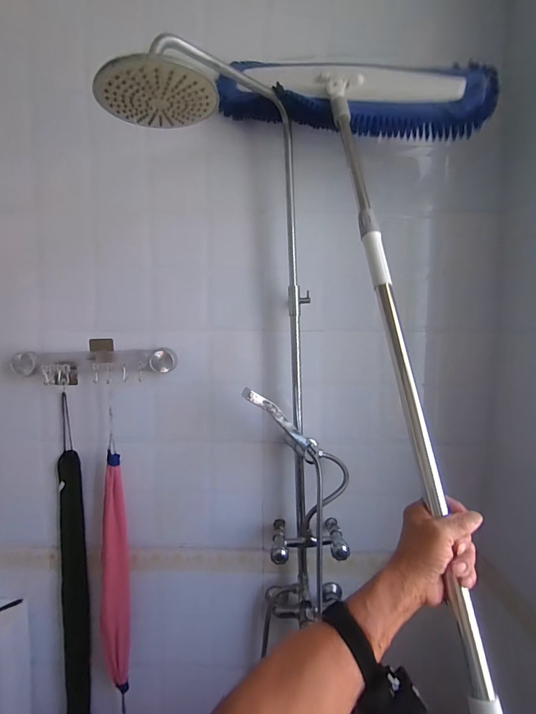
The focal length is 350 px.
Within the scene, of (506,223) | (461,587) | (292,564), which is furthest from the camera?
(292,564)

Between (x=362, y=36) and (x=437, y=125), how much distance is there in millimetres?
362

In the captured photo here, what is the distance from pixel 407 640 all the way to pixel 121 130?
5.414 ft

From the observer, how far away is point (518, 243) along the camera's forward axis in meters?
0.804

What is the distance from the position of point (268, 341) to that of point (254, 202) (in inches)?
14.32

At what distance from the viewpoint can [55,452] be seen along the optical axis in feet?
3.129

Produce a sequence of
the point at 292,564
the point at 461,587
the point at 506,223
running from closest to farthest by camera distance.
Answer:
the point at 461,587 → the point at 506,223 → the point at 292,564

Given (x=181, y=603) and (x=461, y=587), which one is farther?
(x=181, y=603)

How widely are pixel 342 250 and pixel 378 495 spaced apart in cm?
62.8

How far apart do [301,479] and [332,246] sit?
590 millimetres

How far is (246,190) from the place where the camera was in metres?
0.910

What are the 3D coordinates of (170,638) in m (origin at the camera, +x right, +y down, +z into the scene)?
(-0.269, 0.777, 0.970)

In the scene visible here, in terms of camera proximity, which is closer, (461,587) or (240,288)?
(461,587)

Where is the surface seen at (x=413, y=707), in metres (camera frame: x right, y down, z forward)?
(0.134, 0.323, 0.324)

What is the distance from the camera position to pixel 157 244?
92.8 centimetres

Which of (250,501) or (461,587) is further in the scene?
(250,501)

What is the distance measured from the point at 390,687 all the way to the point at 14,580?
109.4 centimetres

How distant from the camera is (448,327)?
98.1 centimetres

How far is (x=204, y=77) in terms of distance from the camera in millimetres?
544

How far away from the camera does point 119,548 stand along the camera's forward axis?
2.960 feet

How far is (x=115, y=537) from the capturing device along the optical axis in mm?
895

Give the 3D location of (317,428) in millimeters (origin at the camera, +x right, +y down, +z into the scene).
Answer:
(135, 197, 961)

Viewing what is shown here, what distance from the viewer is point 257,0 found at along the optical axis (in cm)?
83.7
